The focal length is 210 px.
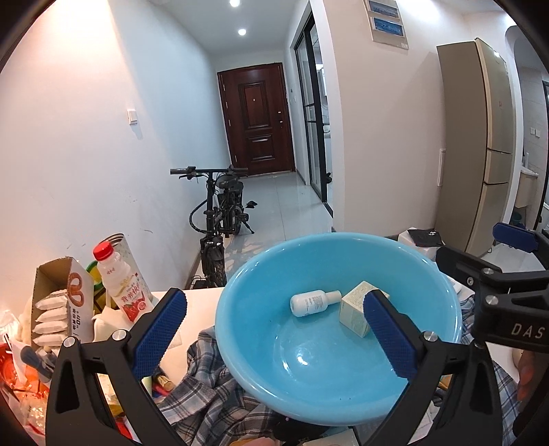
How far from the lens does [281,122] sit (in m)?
3.465

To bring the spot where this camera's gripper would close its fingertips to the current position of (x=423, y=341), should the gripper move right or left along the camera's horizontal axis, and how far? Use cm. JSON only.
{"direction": "right", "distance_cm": 6.0}

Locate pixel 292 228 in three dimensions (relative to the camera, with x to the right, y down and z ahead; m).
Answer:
(0.190, -0.008, 2.095)

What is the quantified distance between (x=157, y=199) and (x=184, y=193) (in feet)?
1.458

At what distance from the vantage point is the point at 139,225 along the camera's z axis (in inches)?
38.59

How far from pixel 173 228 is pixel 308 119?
84.46 inches

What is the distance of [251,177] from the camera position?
12.915ft

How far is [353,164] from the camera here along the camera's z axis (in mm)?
1322

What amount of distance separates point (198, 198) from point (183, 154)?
1.540ft

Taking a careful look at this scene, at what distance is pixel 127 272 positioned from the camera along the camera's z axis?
29.5 centimetres

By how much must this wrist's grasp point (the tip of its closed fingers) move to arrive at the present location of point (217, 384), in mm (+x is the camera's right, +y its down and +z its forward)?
(-74, 172, 86)

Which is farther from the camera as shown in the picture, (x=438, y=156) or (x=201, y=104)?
(x=201, y=104)

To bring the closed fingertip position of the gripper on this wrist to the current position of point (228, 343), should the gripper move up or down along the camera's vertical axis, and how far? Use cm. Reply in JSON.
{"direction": "down", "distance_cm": 7.9}

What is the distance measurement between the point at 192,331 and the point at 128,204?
0.879 m

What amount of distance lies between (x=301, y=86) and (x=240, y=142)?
5.348ft

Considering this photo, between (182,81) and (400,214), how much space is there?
2352 millimetres

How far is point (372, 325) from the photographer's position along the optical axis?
0.092 metres

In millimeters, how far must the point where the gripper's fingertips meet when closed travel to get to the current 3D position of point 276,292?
211

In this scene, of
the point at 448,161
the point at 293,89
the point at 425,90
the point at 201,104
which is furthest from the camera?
the point at 293,89

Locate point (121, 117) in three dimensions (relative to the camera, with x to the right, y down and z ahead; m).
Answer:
(-0.806, -0.596, 0.785)

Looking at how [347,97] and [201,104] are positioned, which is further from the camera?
[201,104]

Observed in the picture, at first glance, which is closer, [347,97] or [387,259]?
[387,259]

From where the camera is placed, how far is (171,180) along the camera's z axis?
4.641 ft

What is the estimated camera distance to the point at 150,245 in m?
1.074

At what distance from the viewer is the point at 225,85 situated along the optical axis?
3071mm

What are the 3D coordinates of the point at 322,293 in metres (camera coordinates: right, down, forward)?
(0.084, 0.108, 0.338)

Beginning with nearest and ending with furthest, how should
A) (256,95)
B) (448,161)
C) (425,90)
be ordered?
(425,90)
(448,161)
(256,95)
